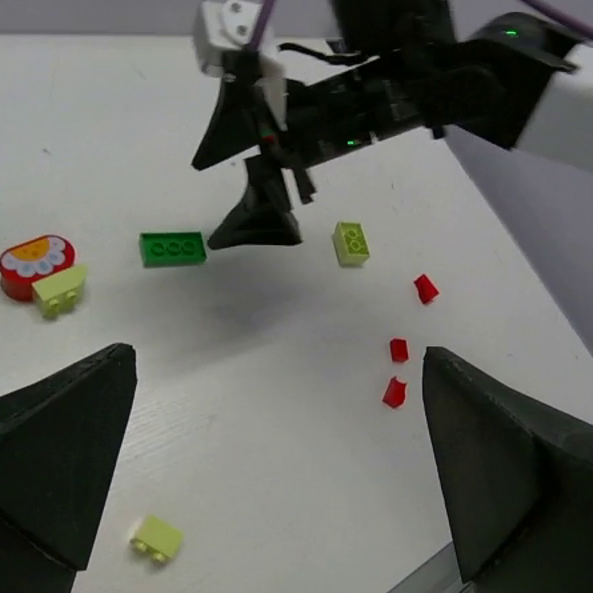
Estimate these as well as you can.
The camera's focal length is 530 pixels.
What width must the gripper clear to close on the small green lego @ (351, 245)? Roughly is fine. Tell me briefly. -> Approximately 4 centimetres.
